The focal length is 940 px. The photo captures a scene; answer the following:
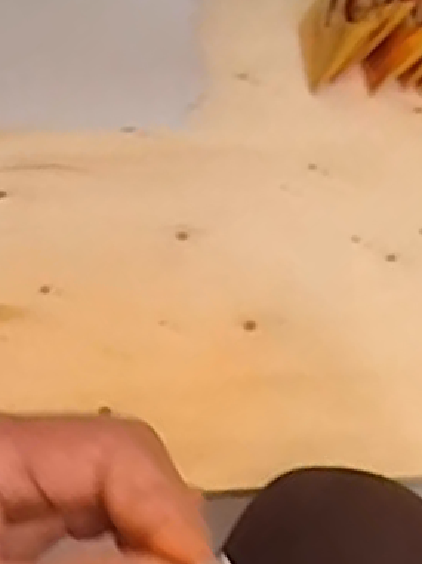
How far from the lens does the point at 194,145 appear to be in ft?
2.36

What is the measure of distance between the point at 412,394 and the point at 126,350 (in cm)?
17.6

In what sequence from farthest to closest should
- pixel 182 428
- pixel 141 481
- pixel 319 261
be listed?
1. pixel 319 261
2. pixel 182 428
3. pixel 141 481

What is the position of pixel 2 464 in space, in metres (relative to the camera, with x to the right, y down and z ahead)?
(-0.046, 0.041, 0.211)

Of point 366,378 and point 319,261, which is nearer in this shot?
point 366,378

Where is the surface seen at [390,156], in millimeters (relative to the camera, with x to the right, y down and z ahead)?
(131, -92, 691)

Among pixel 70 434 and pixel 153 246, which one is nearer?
pixel 70 434

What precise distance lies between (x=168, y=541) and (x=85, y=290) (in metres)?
0.42

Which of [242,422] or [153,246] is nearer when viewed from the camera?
[242,422]

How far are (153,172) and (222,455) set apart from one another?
0.25m

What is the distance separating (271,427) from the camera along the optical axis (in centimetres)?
53.4

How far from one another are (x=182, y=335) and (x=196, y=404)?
0.192ft

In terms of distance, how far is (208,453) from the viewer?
1.715 ft

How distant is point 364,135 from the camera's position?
2.344 ft

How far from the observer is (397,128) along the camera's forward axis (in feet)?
2.35

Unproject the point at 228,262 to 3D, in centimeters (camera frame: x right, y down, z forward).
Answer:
(1.2, -1.2, 62.9)

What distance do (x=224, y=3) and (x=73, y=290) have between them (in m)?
0.33

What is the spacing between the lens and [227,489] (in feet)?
1.67

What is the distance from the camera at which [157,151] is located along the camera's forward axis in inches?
28.15

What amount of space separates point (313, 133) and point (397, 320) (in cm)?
19.7

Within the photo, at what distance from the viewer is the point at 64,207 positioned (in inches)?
26.84

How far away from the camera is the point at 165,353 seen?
57.6cm

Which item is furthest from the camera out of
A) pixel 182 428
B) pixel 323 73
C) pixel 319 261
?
pixel 323 73
